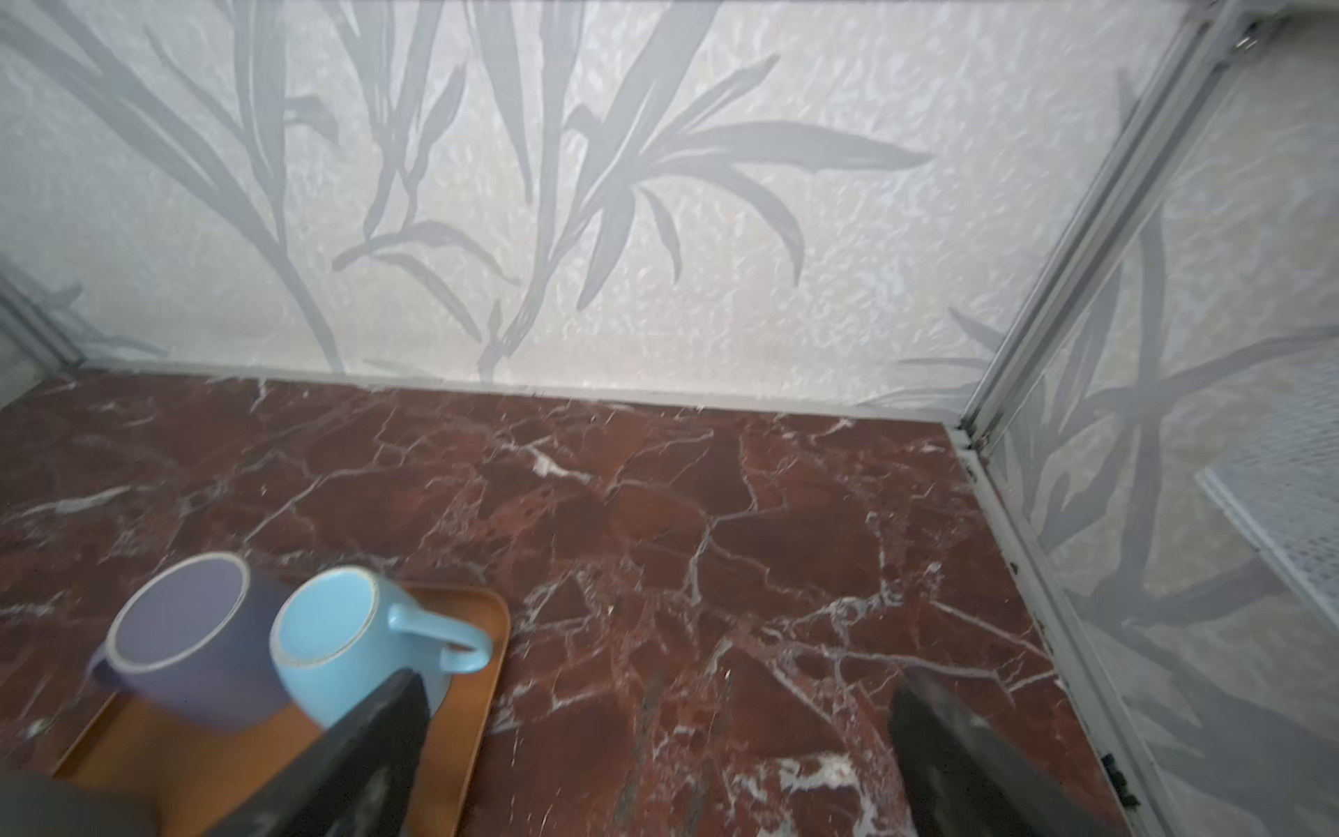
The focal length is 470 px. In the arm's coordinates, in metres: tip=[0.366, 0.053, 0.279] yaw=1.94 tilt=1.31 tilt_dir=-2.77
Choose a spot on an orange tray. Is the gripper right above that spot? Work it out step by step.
Orange tray: at (141, 754)
Going straight down, the gripper lands: below the picture
Gap right in the picture ≈ -0.347 m
Gap up in the picture ≈ 0.064 m
Picture right, in the arm's axes = (cos(yaw), sin(yaw)) = (cos(1.94), sin(1.94)) = (-0.361, 0.933)
Picture up, in the arm's axes = (-sin(yaw), cos(yaw)) = (-0.933, -0.361)
Move = gap right · picture right + gap up · picture up = -0.347 · (-0.361, 0.933) + 0.064 · (-0.933, -0.361) = (0.066, -0.347) m
Goal = tip + move = (0.366, 0.053) + (0.066, -0.347) = (0.432, -0.294) m
Distance to move = √(0.066² + (-0.347)²) = 0.353 m
Lined up (within 0.02 m)? 0.353 ≥ 0.02, so no
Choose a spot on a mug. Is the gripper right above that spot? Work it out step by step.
Mug: at (183, 652)
Going straight down, the gripper lands: below the picture
Gap right in the picture ≈ -0.278 m
Gap up in the picture ≈ 0.090 m
Picture right, in the arm's axes = (cos(yaw), sin(yaw)) = (cos(1.94), sin(1.94)) = (-0.361, 0.933)
Picture up, in the arm's axes = (-sin(yaw), cos(yaw)) = (-0.933, -0.361)
Move = gap right · picture right + gap up · picture up = -0.278 · (-0.361, 0.933) + 0.090 · (-0.933, -0.361) = (0.016, -0.292) m
Goal = tip + move = (0.366, 0.053) + (0.016, -0.292) = (0.382, -0.239) m
Distance to move = √(0.016² + (-0.292)²) = 0.292 m
Lined up (within 0.02 m)? 0.292 ≥ 0.02, so no
